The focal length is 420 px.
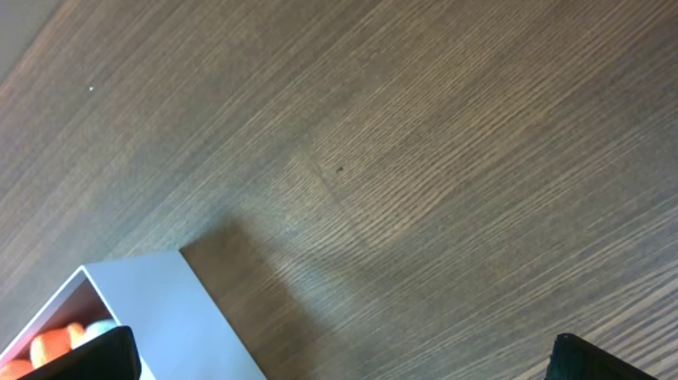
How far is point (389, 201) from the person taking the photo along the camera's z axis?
0.998ft

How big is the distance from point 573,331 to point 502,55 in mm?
186

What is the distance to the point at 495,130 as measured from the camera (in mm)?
280

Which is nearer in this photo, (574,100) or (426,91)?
(574,100)

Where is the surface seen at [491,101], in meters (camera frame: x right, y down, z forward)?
(0.103, -0.060, 0.281)

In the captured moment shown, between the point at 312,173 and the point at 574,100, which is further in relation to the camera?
the point at 312,173

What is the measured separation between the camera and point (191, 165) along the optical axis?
36.5 cm

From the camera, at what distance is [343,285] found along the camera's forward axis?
31.5 centimetres

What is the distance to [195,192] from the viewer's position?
1.193 ft

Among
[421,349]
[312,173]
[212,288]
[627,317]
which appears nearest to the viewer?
[627,317]

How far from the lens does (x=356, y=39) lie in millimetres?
316

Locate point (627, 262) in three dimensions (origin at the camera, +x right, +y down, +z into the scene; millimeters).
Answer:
(177, 45, 251)

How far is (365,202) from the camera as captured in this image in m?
0.310

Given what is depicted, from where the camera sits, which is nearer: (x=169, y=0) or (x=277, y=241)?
(x=277, y=241)

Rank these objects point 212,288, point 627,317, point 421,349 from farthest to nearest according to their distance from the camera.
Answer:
point 212,288, point 421,349, point 627,317

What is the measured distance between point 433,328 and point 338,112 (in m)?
0.172

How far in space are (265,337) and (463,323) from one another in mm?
155

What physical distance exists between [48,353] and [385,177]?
27.8cm

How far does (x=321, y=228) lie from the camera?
1.057 feet

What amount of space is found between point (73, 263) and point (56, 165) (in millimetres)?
99

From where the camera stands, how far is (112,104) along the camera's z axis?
1.308 ft

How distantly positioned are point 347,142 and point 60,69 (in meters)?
0.313

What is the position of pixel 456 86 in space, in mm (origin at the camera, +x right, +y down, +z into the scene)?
(82, -72, 289)
